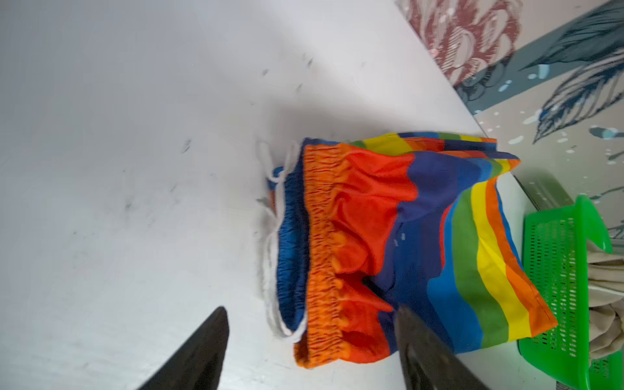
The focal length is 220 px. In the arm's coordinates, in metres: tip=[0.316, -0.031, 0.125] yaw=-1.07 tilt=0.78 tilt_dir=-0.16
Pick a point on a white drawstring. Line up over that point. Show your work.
White drawstring: at (278, 327)
Where the gripper would land: (237, 267)
Gap right in the image ≈ 0.035 m
Gap up in the image ≈ -0.052 m
Image right, in the arm's axes = (cos(yaw), sin(yaw)) = (cos(-1.07), sin(-1.07)) = (0.480, -0.877)
Image up, in the arm's axes = (-sin(yaw), cos(yaw)) = (0.877, 0.480)
Move = gap right × image right + gap up × image up = 0.035 × (0.480, -0.877) + (-0.052) × (0.877, 0.480) = (-0.029, -0.056) m
Target = tip + move = (0.316, -0.031) + (-0.029, -0.056) = (0.287, -0.087) m
Distance to move = √((-0.029)² + (-0.056)²) = 0.063 m
Lined up already (within 0.02 m)? 0.063 ≥ 0.02, so no
